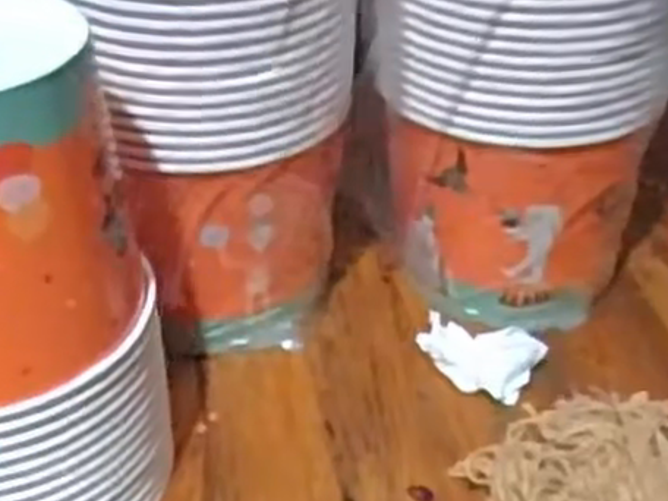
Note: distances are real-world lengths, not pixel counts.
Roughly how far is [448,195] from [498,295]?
0.070m

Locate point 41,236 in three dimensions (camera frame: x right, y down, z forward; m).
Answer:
(-0.115, -0.005, 0.436)

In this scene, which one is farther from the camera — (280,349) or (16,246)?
(280,349)

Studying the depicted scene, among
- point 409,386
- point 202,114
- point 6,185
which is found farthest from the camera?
point 409,386

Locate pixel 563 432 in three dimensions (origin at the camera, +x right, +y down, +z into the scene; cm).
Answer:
(11.5, 9.1, 56.4)

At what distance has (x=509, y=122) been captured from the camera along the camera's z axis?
23.02 inches

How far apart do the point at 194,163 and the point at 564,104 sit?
19.5cm

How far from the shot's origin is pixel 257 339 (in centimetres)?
64.7

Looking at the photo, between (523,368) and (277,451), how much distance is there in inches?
5.69

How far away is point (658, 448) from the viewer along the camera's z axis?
540 mm

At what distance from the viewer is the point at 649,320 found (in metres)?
0.676

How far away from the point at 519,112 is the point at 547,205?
66mm

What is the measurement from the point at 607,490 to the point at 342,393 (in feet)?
0.532

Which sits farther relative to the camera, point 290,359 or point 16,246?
point 290,359

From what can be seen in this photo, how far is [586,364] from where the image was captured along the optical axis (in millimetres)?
654

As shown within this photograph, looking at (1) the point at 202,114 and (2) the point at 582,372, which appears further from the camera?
(2) the point at 582,372

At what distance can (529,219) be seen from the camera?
625mm

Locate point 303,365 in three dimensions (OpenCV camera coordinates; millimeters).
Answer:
(-17, 66, 644)

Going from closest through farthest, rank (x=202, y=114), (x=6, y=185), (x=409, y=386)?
(x=6, y=185)
(x=202, y=114)
(x=409, y=386)

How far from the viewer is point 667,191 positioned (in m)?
0.798

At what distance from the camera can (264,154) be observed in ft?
1.892

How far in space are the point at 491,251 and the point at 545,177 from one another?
0.058m

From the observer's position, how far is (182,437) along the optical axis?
0.600 meters
